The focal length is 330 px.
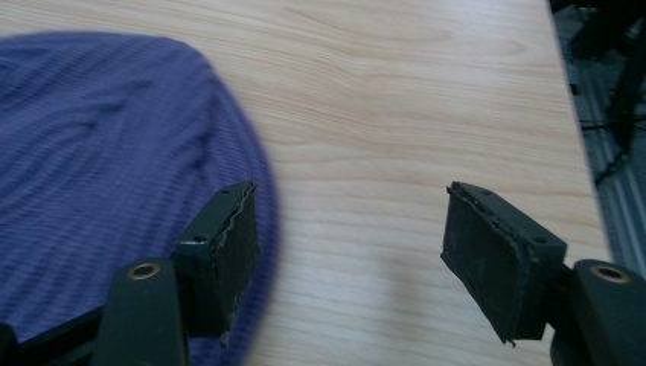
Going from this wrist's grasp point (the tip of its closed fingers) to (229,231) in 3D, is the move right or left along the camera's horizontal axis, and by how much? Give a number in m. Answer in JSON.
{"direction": "left", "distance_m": 0.029}

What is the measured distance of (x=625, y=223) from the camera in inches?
32.62

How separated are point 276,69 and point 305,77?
1.6cm

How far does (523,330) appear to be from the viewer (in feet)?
0.226

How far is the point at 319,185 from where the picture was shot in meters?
0.143

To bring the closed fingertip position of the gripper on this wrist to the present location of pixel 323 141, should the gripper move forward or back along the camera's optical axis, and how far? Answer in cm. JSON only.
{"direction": "forward", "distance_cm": 4.1}

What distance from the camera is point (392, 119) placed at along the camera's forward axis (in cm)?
16.1

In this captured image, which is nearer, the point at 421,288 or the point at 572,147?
the point at 421,288

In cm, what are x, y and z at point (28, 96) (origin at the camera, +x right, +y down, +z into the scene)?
(-14.0, -4.1, 15.7)

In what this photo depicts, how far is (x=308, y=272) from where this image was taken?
0.410 feet

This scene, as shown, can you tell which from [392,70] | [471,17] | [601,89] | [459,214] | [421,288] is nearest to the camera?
[459,214]

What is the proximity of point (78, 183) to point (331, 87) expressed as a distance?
0.387 feet

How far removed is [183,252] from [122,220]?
5.4cm

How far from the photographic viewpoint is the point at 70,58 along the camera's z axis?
0.535 feet

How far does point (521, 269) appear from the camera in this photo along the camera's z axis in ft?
0.218

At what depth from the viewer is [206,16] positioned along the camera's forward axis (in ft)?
0.640

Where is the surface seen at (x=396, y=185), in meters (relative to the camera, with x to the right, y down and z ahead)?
(0.032, 0.001, 0.144)

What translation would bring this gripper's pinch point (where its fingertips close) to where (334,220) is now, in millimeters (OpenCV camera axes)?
(-4, 9, 23)

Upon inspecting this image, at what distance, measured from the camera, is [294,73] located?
174 millimetres

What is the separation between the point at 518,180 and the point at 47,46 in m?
0.237

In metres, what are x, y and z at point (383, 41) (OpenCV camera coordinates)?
(0.034, -0.080, 0.187)

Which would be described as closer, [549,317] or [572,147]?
[549,317]

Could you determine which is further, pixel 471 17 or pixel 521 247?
pixel 471 17

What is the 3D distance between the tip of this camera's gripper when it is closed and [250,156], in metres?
0.042

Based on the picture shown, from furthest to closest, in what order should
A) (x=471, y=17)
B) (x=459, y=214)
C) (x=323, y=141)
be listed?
1. (x=471, y=17)
2. (x=323, y=141)
3. (x=459, y=214)

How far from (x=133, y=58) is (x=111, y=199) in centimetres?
8.4

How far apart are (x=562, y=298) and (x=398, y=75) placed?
0.136 metres
